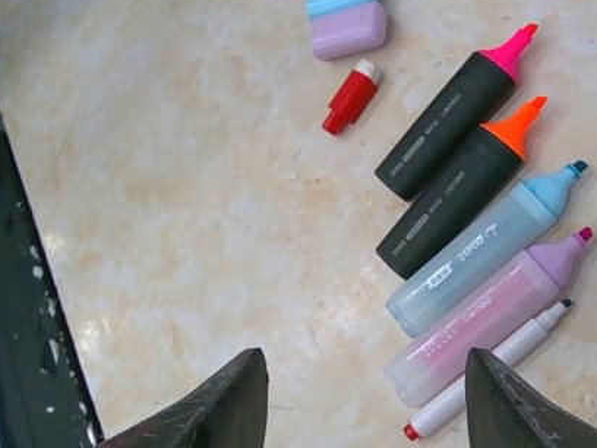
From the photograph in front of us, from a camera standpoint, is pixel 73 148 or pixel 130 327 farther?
pixel 73 148

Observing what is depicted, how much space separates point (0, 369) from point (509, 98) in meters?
0.347

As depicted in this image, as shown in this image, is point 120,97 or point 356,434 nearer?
point 356,434

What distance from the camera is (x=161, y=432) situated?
0.311ft

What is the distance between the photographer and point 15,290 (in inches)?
17.27

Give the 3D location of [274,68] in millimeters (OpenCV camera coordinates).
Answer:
(-13, -90, 381)

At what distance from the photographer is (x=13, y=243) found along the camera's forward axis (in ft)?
1.504

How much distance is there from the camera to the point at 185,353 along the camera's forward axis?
1.127 feet

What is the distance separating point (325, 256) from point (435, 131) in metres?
0.081

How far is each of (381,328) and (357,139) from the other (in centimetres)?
10.1

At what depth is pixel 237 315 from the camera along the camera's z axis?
1.093ft

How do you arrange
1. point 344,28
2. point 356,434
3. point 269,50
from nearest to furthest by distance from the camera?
point 356,434
point 344,28
point 269,50

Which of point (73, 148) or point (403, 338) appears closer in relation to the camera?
point (403, 338)

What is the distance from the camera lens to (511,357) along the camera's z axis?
241 millimetres

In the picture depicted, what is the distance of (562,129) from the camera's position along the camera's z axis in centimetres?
27.0

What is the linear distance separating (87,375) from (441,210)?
0.232m

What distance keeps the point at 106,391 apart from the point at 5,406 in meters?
0.082

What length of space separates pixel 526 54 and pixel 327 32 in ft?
0.348

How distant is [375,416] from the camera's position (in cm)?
27.1

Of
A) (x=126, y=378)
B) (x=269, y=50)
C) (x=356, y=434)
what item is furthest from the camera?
(x=269, y=50)

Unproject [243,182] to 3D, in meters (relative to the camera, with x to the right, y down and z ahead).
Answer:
(-0.029, -0.022, 0.364)

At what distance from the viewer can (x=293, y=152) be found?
1.152 feet

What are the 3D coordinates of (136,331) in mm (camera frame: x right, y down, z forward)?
(-90, 62, 369)
